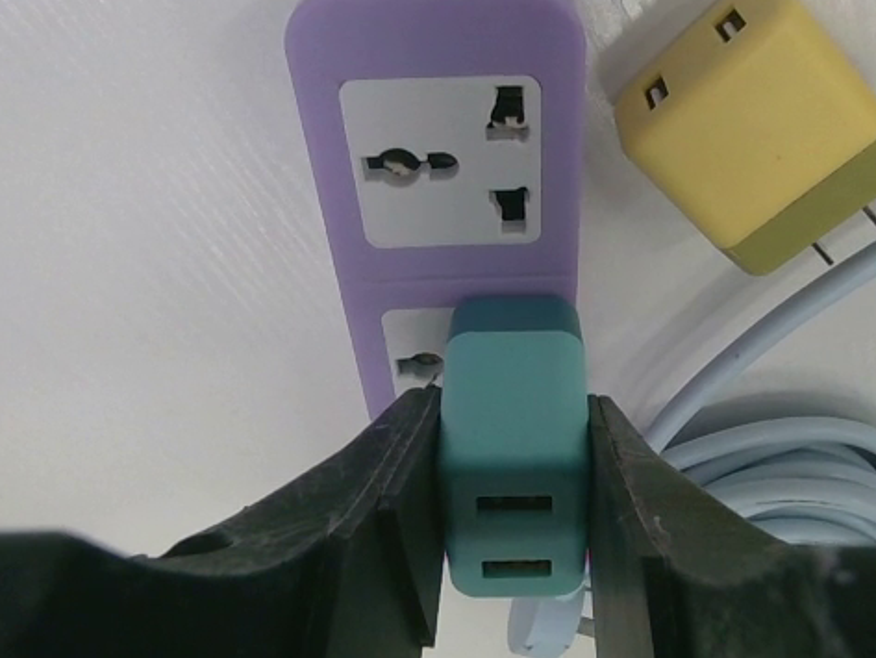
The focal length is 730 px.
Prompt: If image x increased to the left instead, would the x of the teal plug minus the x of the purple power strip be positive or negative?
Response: Negative

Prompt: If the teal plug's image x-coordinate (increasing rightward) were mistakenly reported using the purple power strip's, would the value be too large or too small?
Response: Too small

